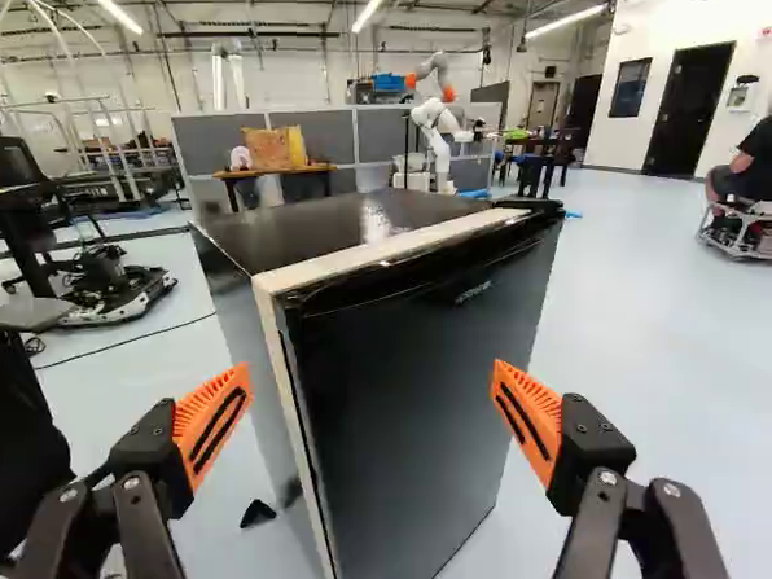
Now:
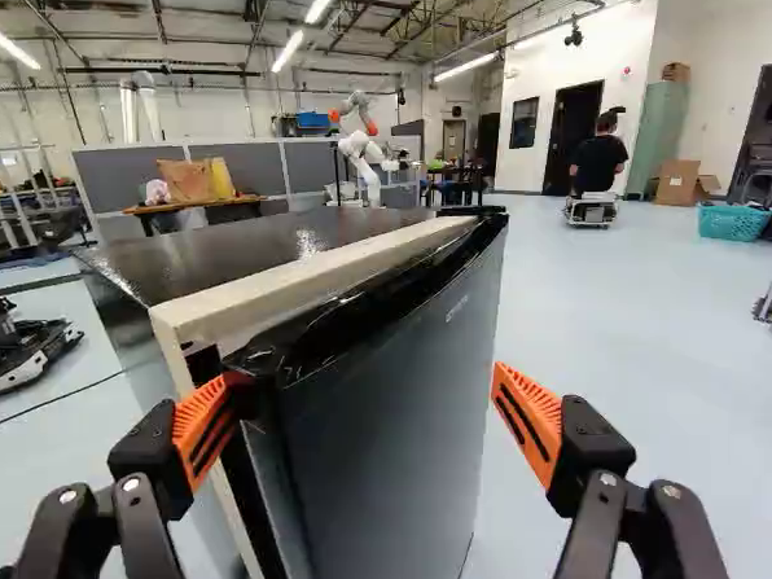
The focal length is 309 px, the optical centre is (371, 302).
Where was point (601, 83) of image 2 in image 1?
[731, 45]
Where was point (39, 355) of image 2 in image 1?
[143, 295]
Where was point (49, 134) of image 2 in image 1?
[150, 96]
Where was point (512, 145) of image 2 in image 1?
[612, 113]
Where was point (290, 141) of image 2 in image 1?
[364, 109]
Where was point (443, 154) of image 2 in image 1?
[528, 122]
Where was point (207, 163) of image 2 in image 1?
[285, 132]
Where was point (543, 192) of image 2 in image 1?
[643, 170]
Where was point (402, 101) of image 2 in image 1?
[487, 60]
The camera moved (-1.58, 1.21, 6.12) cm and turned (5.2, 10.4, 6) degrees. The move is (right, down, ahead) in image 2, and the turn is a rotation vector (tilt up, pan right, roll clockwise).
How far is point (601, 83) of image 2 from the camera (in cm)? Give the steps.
In image 1: (731, 45)
Lens distortion: too large to triangulate
Depth by eye ~ 534.6 cm
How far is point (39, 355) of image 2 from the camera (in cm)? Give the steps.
In image 1: (143, 295)
Lens distortion: too large to triangulate
Depth by eye ~ 164.9 cm
